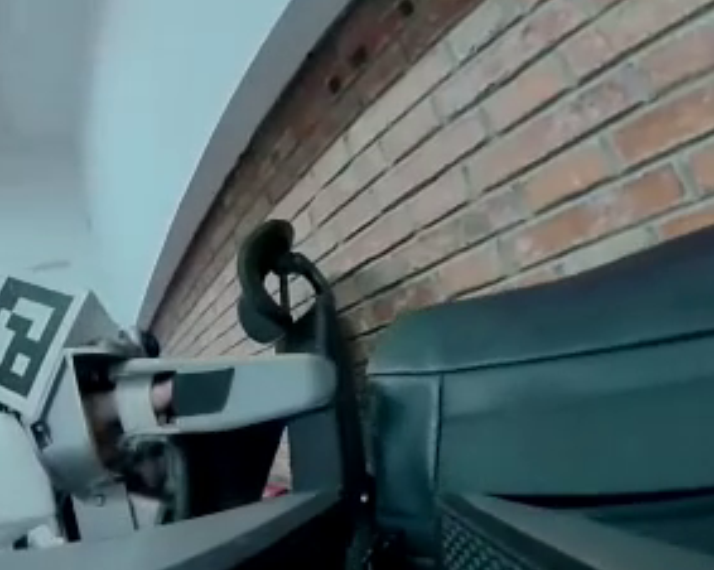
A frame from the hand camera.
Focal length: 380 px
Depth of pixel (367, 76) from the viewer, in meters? 0.596 m.
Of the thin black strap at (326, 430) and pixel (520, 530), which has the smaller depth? Pixel (520, 530).
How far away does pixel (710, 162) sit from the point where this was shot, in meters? 0.285 m.
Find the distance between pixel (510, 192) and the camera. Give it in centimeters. 46.3 cm.
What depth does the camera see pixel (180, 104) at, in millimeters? 833 mm.
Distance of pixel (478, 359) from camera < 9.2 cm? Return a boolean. False
